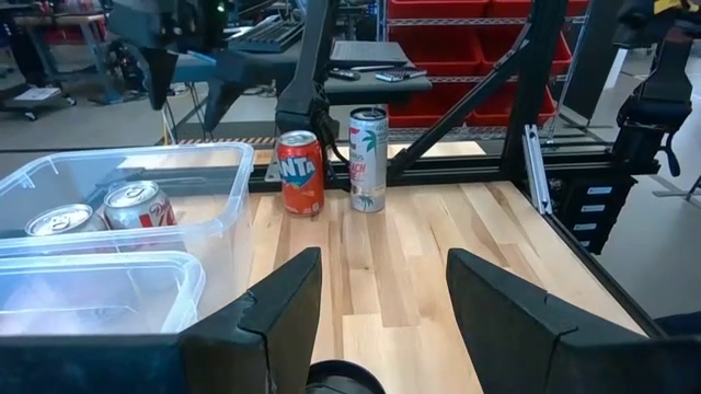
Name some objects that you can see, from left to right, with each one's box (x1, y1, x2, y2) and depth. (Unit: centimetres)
clear plastic bin: [0, 143, 253, 316]; 48.6 cm
clear plastic bin: [0, 252, 206, 336]; 27.9 cm
silver soda can: [25, 204, 110, 236]; 34.8 cm
red plastic bin: [44, 22, 105, 45]; 396.9 cm
silver soda can: [104, 181, 175, 230]; 37.5 cm
silver soda can: [349, 108, 388, 212]; 50.0 cm
red plastic bin: [389, 26, 484, 77]; 239.4 cm
red plastic bin: [478, 26, 572, 74]; 238.2 cm

